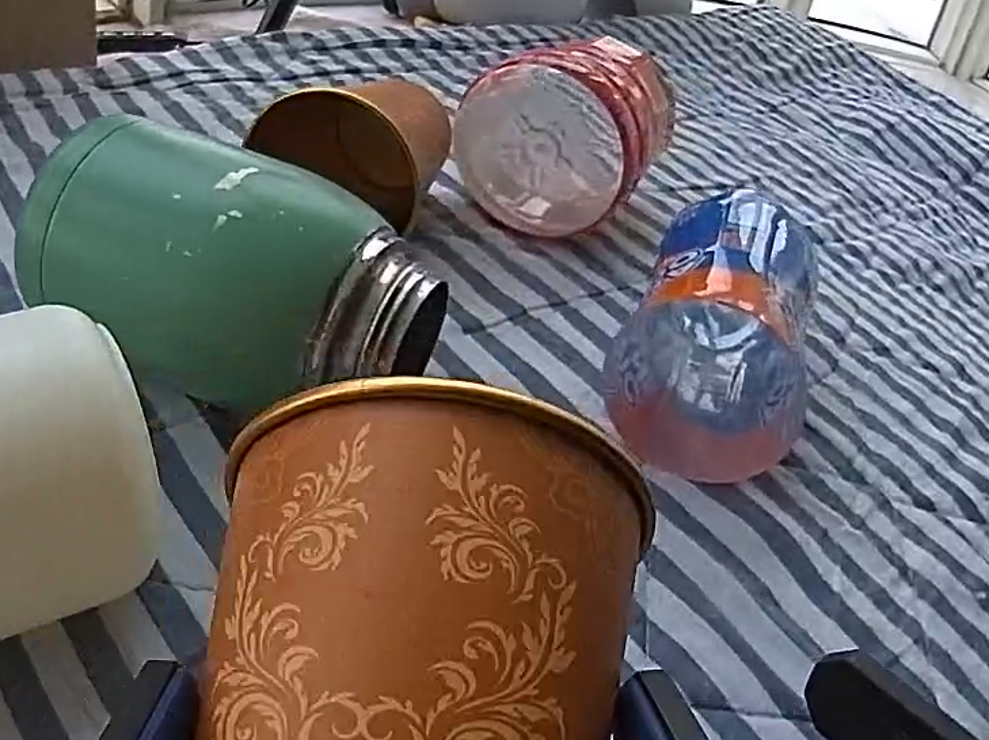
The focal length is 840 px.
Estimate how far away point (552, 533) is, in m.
0.107
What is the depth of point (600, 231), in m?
0.385
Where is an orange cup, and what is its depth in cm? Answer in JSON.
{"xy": [429, 556], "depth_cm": 10.2}
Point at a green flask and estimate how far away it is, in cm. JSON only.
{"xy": [240, 279], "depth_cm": 21.5}
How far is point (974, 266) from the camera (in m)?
0.464
